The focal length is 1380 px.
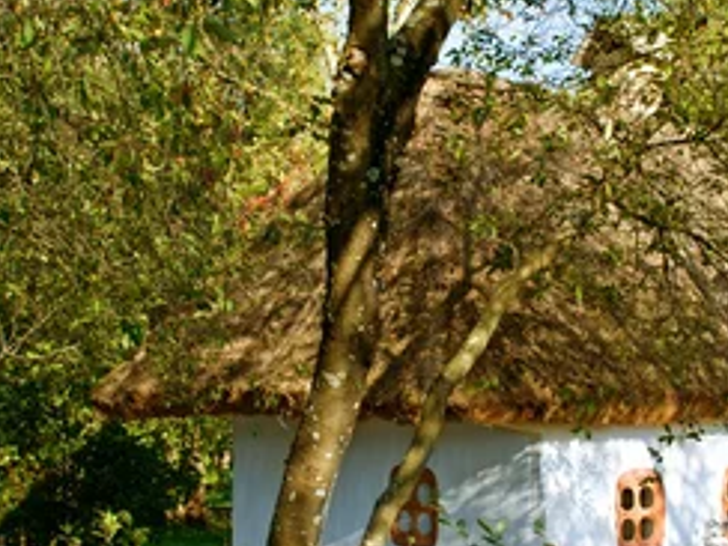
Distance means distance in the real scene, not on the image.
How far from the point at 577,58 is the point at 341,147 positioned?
2.90 metres

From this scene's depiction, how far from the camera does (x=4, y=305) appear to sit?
10.4 meters

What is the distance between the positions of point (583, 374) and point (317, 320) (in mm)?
2337

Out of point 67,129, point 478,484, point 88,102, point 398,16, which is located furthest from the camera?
point 398,16

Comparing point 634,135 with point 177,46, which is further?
point 634,135

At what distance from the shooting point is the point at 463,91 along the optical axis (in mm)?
8952

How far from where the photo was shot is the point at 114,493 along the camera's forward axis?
15.6m

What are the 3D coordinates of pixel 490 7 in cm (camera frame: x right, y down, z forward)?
(82, -171, 903)

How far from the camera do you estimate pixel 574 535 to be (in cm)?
1003

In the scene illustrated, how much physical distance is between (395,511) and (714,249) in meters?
2.49

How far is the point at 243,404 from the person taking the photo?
10844 mm

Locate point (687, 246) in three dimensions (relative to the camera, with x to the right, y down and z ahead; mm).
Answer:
(2585, -212, 11028)

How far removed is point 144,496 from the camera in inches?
624

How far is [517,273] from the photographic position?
8375 millimetres

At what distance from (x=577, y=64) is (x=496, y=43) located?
0.54m

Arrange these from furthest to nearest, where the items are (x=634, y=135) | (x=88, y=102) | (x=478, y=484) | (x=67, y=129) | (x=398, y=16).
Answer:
1. (x=398, y=16)
2. (x=478, y=484)
3. (x=634, y=135)
4. (x=67, y=129)
5. (x=88, y=102)

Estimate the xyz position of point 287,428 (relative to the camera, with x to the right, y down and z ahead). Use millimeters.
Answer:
(-613, 1255, 11147)

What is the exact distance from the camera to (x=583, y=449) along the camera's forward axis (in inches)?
400

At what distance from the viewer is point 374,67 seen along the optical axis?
629 cm

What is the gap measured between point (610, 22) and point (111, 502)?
9.14 metres

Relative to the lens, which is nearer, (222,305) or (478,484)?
(222,305)

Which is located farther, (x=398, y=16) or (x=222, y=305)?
(x=398, y=16)

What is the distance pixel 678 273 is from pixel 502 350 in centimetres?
260
